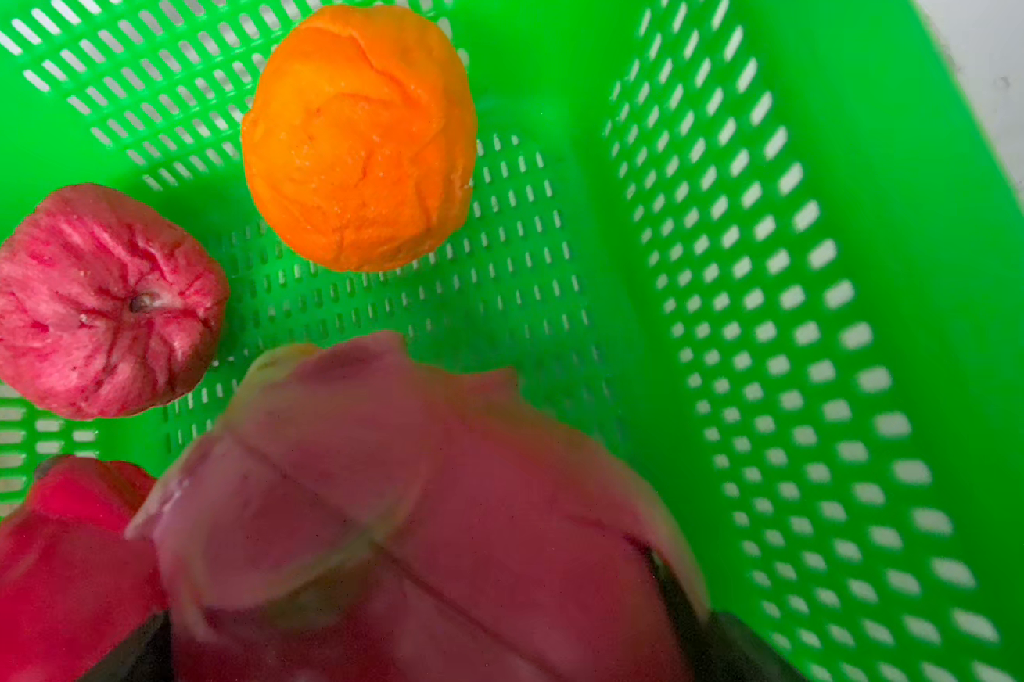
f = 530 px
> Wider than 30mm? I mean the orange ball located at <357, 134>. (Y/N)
Y.
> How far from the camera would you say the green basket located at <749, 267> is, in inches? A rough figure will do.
5in.
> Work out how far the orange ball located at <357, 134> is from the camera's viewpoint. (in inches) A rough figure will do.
5in.
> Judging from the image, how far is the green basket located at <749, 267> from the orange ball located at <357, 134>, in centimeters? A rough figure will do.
10cm.
